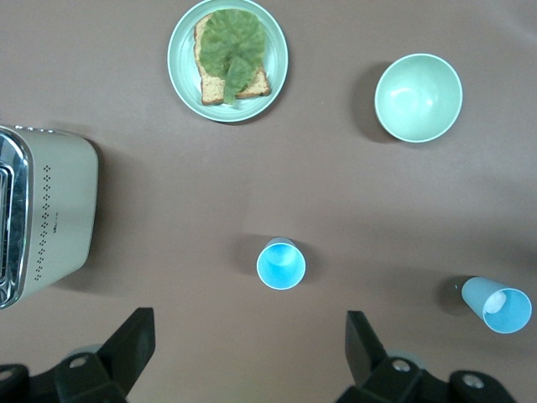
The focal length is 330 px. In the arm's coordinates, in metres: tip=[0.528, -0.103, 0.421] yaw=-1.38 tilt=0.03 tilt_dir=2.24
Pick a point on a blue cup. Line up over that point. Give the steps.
Blue cup: at (280, 262)
Where the gripper would land: (271, 215)
Error right in the image ≈ 0.016 m
Error up in the image ≈ -0.088 m
Image right, in the arm's axes = (cos(yaw), sin(yaw)) = (cos(-1.38), sin(-1.38)) = (0.190, -0.982)
Image up, in the arm's axes = (-sin(yaw), cos(yaw)) = (0.982, 0.190)
Move = error right · image right + error up · image up = 0.016 · (0.190, -0.982) + (-0.088) · (0.982, 0.190) = (-0.083, -0.032) m
New position = tip + move = (0.528, -0.103) + (-0.083, -0.032) = (0.445, -0.135) m
Length of the move = √((-0.083)² + (-0.032)²) = 0.089 m
Lined up to begin with (within 0.02 m)? 0.089 ≥ 0.02, so no
